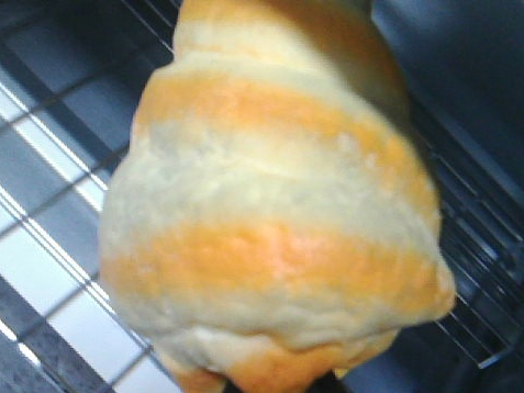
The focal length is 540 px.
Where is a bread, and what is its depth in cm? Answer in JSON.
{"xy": [270, 220], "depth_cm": 9.0}
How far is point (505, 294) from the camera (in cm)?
26.2
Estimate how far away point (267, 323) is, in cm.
9.3
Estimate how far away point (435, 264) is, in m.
0.110
